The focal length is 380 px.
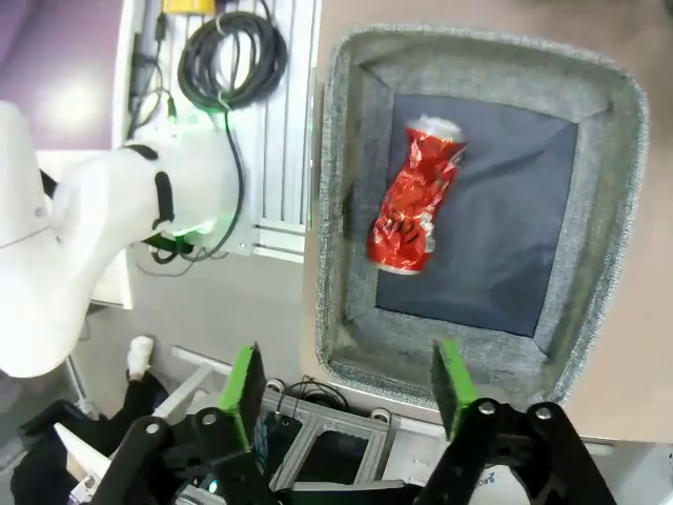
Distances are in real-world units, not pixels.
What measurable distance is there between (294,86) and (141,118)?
26.6 centimetres

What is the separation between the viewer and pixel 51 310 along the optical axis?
0.908 ft

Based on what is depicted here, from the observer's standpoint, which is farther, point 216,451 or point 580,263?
point 580,263

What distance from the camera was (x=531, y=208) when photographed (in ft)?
0.958

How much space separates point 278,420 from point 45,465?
1.073 meters

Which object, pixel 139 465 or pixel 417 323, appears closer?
pixel 139 465

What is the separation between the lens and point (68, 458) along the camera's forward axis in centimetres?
118.0

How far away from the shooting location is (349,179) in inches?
12.04

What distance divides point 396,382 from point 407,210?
0.149m

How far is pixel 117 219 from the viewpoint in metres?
0.338

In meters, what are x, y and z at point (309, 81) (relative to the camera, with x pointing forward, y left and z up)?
(0.456, 0.036, 0.231)

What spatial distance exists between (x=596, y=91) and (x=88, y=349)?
2.612 m

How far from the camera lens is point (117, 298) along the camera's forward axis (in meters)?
0.629

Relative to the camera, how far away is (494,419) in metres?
0.094

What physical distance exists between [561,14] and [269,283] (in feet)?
4.203

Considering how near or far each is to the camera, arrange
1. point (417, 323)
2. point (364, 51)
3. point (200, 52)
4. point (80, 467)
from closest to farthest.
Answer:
point (364, 51) < point (417, 323) < point (200, 52) < point (80, 467)

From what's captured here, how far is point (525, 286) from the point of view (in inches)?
12.40

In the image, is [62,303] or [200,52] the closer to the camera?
[62,303]

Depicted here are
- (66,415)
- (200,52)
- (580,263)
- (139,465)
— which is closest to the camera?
(139,465)

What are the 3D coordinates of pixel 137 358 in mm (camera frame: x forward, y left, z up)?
(1635, 969, -475)

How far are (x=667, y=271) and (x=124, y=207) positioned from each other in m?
0.545

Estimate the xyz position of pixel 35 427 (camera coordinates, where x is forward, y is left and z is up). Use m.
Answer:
(1.332, 1.503, -0.833)

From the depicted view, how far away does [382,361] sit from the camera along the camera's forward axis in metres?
0.348
